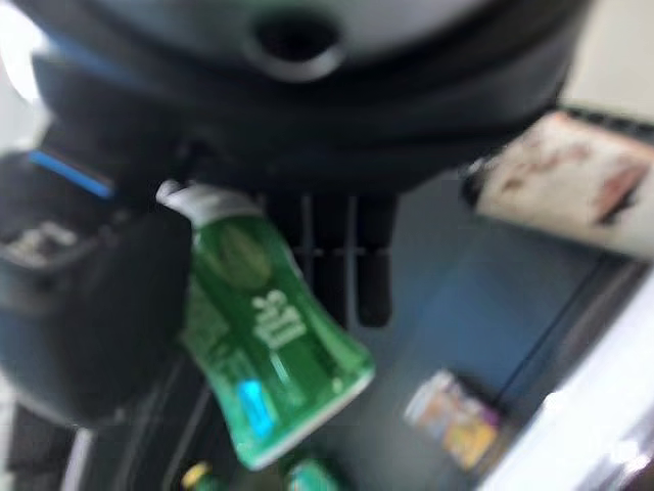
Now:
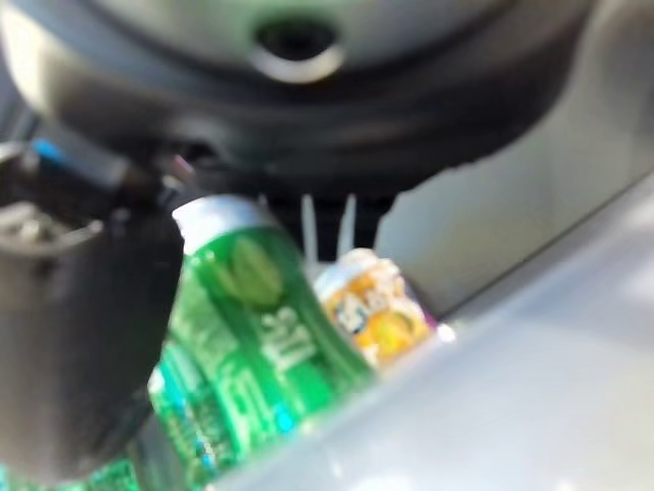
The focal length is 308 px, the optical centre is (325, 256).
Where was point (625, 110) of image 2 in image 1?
[559, 244]
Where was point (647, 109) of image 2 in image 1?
[573, 241]
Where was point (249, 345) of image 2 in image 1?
moved
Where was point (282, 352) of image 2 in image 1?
moved
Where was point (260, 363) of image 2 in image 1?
moved
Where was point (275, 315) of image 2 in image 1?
moved
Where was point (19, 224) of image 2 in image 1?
on the gripper
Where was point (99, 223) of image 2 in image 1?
on the gripper
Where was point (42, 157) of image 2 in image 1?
on the gripper
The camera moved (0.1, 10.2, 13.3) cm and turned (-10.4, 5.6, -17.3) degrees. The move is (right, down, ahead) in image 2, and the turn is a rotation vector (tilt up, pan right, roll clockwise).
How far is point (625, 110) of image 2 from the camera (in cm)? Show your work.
Match in image 1: (559, 244)
Lens distortion: small
With the camera's turn undone = (559, 244) rotated by (10.4, -5.6, 17.3) degrees = (517, 253)
Disparity in y = 253 - 110 = 143 px
Pixels from centre = 253 - 256 = -3 px
Depth = (focal length * move down - pixels from centre * move ahead) / disparity = (308 * 10.2 - (-3) * 13.3) / 143 = (3141.6 - (-39.9)) / 143 = 3181.5 / 143 = 22.2 cm
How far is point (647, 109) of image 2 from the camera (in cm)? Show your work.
Match in image 1: (573, 241)
Lens distortion: small
With the camera's turn undone = (573, 241) rotated by (10.4, -5.6, 17.3) degrees = (530, 254)
Disparity in y = 254 - 109 = 145 px
Pixels from centre = 254 - 256 = -2 px
Depth = (focal length * move down - pixels from centre * move ahead) / disparity = (308 * 10.2 - (-2) * 13.3) / 145 = (3141.6 - (-26.6)) / 145 = 3168.2 / 145 = 21.8 cm
